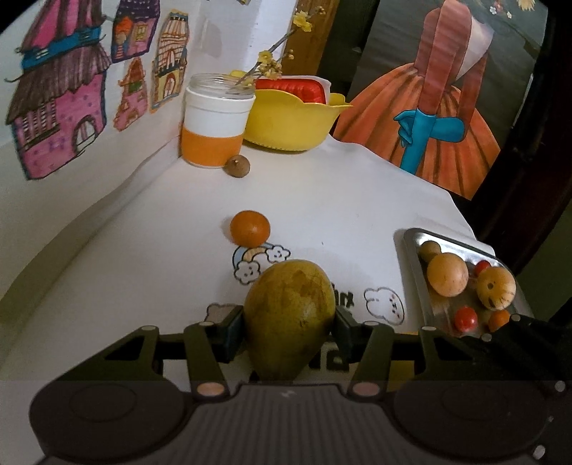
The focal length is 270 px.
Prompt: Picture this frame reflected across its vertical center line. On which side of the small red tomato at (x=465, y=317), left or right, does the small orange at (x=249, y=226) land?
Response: Right

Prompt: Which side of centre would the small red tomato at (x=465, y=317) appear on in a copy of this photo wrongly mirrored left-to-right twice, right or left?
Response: Right

